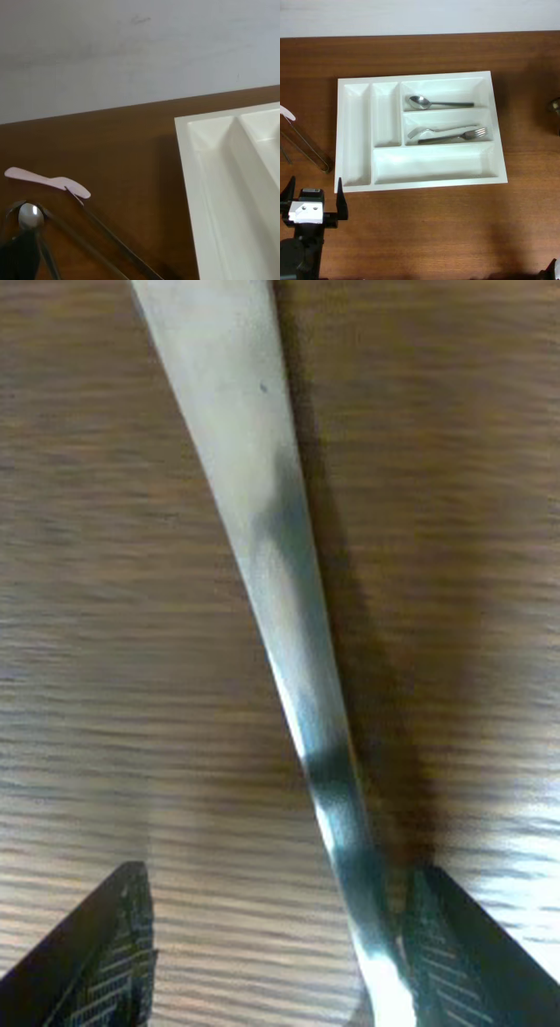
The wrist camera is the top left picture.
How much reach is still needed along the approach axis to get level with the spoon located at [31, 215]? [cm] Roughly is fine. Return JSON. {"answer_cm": 20}
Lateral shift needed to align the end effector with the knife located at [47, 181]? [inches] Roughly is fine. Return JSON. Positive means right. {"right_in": -7}
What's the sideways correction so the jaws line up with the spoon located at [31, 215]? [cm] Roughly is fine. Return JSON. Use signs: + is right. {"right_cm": -17}
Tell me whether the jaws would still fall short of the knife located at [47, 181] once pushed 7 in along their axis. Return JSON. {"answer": true}
